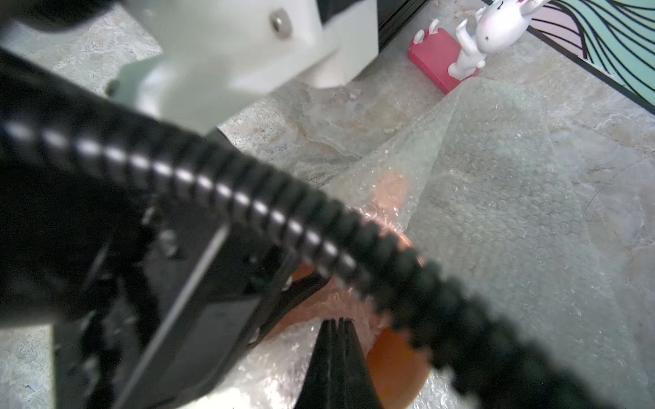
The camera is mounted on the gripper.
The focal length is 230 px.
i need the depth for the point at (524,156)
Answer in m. 0.242m.
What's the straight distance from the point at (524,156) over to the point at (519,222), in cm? 6.9cm.
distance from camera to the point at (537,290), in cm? 21.1cm.
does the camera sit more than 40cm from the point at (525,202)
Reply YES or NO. NO.
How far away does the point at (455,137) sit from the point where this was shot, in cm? 24.3cm.
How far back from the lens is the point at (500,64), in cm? 27.1cm.
